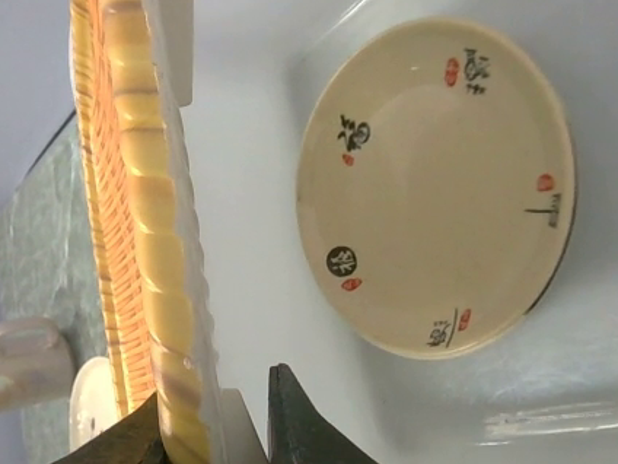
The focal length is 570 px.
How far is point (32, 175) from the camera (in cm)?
75.0
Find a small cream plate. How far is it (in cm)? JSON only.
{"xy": [437, 174], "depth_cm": 27.0}
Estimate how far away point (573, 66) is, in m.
0.226
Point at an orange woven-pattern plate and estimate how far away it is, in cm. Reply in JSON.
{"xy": [139, 188], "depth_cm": 9.1}
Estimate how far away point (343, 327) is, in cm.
34.5
